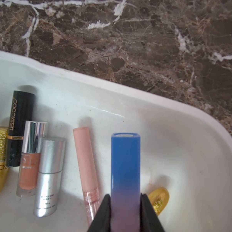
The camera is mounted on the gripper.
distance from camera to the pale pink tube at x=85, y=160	5.6 in
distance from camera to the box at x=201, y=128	3.4 in
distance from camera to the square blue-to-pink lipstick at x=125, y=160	3.3 in
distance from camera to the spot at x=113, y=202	3.2 in
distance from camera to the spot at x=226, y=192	3.3 in
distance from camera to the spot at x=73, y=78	3.6 in
